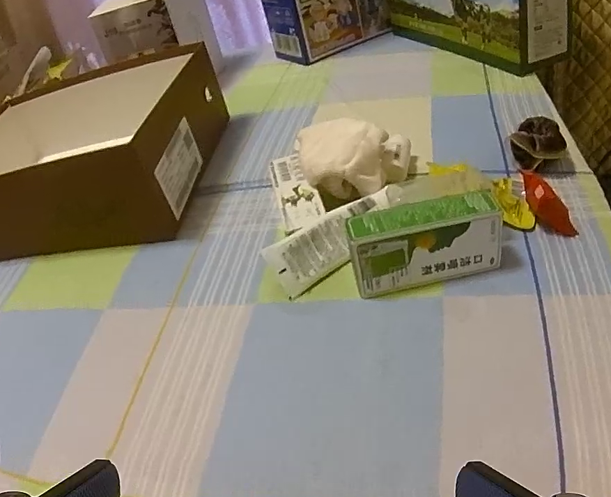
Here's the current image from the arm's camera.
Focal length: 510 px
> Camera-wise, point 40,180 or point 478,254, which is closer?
point 478,254
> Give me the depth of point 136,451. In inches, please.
13.0
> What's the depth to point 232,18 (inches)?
67.4
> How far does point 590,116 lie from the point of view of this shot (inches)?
31.5
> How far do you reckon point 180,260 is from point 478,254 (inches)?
10.7
